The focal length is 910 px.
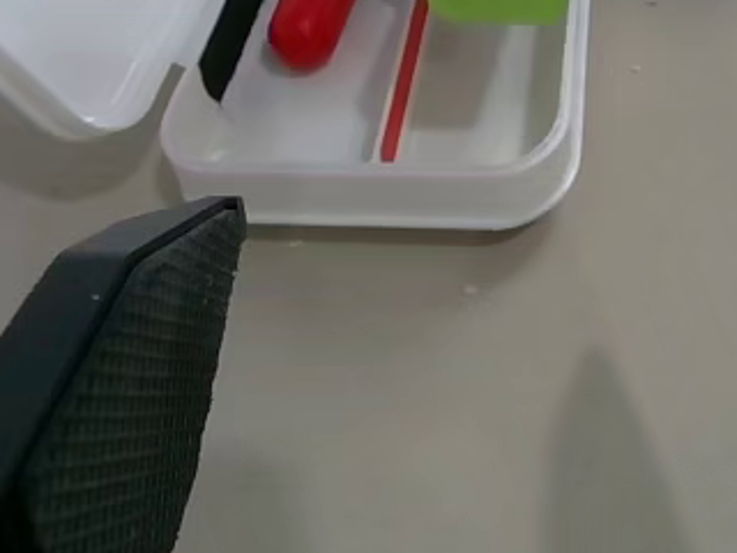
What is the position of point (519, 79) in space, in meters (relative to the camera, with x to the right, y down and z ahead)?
(0.031, -0.041, 0.186)

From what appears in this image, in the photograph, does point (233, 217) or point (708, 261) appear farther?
point (708, 261)

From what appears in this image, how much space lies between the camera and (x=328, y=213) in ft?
0.544

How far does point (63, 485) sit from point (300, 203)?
10.3 cm

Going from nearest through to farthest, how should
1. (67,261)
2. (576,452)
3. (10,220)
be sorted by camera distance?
(67,261)
(576,452)
(10,220)

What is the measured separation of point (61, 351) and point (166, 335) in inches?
0.60

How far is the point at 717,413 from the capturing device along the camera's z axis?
0.139m

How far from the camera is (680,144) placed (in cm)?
17.2

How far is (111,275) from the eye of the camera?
0.077 m

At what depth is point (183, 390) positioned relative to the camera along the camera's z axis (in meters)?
0.089

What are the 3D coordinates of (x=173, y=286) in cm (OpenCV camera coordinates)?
(-1.8, 0.1, 8.6)

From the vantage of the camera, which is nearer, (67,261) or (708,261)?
(67,261)

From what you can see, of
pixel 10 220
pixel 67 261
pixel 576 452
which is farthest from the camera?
pixel 10 220

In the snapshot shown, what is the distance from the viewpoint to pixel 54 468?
0.065 m

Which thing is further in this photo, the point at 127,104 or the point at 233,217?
the point at 127,104

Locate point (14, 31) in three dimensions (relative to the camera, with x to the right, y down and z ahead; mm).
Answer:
(-58, -41, 154)

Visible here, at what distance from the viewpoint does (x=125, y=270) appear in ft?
0.255

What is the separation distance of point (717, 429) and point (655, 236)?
3.9cm

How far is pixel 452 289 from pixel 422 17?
0.228 feet

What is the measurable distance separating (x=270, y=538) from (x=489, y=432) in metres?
0.036

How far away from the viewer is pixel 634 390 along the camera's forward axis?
14.5cm

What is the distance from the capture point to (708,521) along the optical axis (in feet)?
0.424
